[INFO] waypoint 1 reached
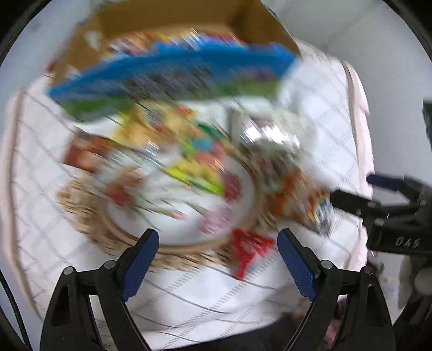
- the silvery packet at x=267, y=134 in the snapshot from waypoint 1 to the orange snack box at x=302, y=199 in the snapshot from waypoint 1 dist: 4 in.
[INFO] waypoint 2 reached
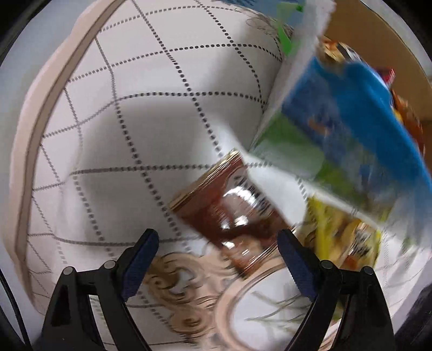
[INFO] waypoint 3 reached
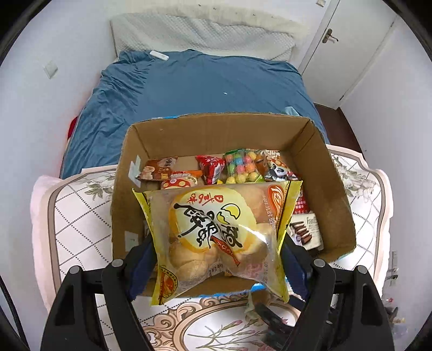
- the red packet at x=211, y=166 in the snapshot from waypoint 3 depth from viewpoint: 11 in.
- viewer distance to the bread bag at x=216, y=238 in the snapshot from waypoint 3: 3 in.
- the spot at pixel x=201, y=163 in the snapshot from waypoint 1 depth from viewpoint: 8 in.
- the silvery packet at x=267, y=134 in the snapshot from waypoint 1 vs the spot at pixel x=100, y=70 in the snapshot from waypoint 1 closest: The spot at pixel x=100, y=70 in the snapshot from waypoint 1.
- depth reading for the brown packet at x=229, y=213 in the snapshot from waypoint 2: 5 in.
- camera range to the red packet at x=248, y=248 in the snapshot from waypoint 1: 8 in.
